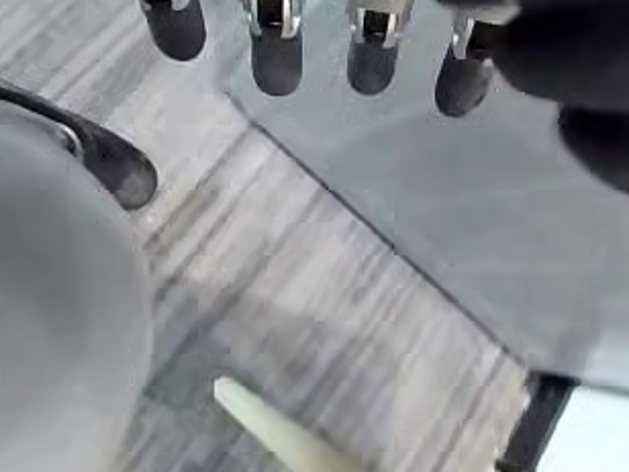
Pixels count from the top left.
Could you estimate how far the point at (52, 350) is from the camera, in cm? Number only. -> 18.1
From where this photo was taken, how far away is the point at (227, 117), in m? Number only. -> 0.626
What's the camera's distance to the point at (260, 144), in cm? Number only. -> 63.8
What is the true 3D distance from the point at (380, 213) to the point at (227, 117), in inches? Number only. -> 7.2
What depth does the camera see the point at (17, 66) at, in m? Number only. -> 0.563
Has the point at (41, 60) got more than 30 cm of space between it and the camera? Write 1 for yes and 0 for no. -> 1
